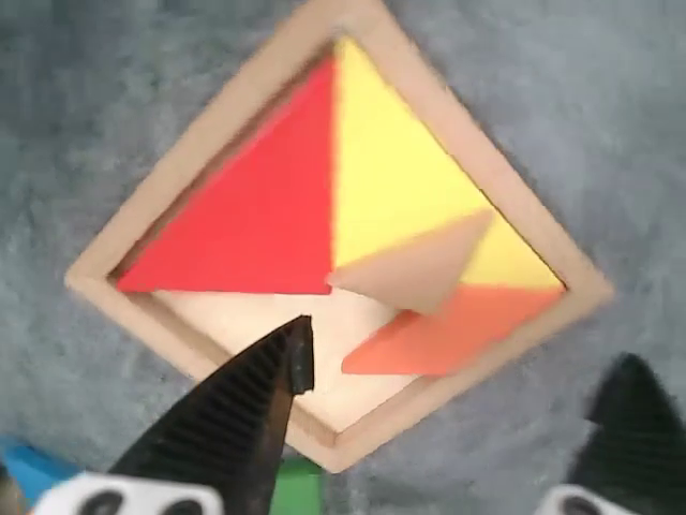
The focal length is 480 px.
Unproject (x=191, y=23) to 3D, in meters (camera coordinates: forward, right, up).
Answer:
(0.124, -0.042, 0.060)

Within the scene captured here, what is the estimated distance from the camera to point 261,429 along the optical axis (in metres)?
0.09

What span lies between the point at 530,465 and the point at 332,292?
0.11 meters

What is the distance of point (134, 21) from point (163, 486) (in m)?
0.11

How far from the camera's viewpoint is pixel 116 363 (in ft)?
0.57

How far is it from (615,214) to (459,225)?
50 millimetres

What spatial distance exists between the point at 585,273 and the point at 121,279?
0.462 feet

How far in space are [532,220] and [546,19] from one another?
0.170 ft

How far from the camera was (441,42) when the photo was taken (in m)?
0.12

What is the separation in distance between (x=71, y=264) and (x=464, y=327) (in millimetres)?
128

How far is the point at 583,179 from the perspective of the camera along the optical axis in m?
0.14

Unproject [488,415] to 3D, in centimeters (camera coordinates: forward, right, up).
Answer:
(18.3, 5.1, -6.0)

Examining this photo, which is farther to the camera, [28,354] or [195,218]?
[28,354]

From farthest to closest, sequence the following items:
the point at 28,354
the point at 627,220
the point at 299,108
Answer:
the point at 28,354
the point at 627,220
the point at 299,108

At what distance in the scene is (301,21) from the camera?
11.5 centimetres

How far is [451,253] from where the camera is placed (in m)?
0.14

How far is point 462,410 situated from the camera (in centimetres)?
18.3

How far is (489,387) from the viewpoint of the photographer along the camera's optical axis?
17.7cm

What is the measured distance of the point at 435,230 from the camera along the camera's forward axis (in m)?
0.14

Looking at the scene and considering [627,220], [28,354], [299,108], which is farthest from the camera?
[28,354]

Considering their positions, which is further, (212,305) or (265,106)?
(212,305)

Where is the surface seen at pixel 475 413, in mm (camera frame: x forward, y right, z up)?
(183, 46, -59)

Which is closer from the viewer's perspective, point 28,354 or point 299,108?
point 299,108
